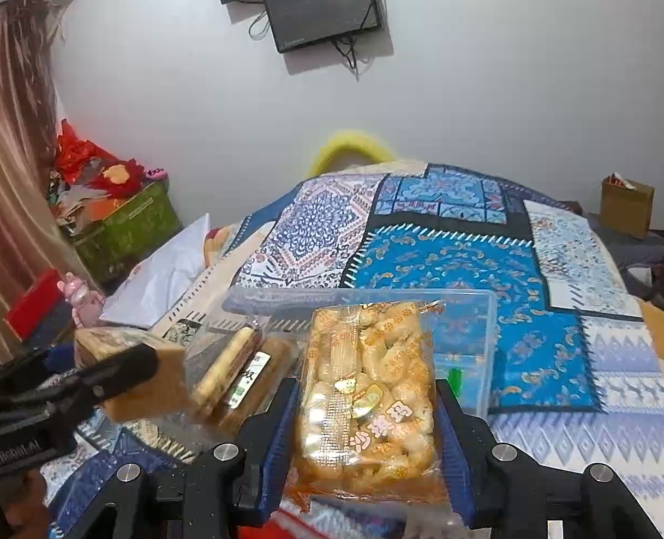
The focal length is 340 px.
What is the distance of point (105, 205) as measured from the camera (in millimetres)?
1290

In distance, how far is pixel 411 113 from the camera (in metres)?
1.168

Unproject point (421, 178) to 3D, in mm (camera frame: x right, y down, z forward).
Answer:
(147, -156, 542)

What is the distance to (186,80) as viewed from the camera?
1276 mm

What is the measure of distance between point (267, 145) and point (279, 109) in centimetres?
17.6

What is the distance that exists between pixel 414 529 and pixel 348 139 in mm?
1332

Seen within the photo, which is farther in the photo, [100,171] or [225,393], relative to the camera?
[100,171]

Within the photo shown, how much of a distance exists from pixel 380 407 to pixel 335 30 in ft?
4.115

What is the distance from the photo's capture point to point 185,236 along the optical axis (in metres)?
0.963

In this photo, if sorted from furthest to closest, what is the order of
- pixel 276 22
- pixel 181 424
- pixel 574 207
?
pixel 276 22 > pixel 574 207 > pixel 181 424

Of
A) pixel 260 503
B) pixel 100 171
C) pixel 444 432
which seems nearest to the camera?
pixel 260 503

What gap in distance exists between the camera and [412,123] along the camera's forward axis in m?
1.193

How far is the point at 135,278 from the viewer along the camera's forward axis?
1.009 m

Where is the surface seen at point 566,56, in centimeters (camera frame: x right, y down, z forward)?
(81.5, -82.1, 82.9)

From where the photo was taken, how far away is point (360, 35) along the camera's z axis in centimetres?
103.0

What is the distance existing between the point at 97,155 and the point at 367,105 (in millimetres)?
1571

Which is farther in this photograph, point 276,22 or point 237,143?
point 237,143

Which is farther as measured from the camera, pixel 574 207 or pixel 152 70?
pixel 152 70

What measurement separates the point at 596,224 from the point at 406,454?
130.5cm

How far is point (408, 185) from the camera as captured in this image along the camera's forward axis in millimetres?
523

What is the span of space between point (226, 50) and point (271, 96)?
1.004 ft

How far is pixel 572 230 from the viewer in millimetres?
396

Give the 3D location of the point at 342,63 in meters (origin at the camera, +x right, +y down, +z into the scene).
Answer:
(0.022, -0.789, 1.116)
